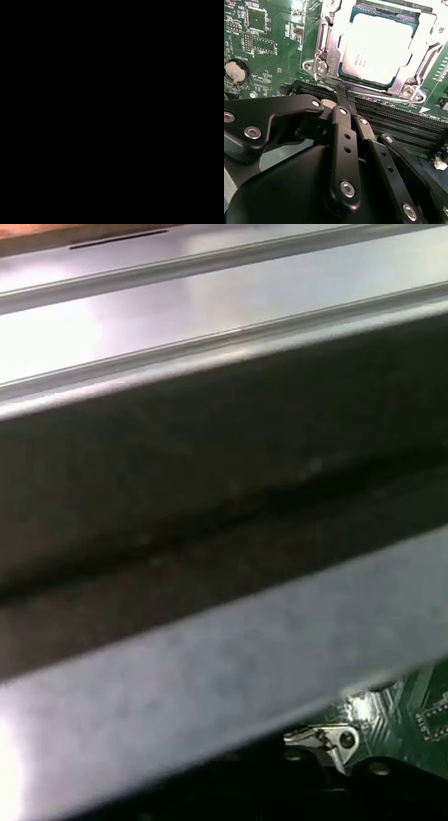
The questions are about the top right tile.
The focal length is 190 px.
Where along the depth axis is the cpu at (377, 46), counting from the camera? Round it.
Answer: The cpu at (377, 46) sits 13 centimetres from the camera.
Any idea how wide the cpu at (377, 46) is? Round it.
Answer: A grasp on the cpu at (377, 46) requires a jaw opening of about 4 centimetres.
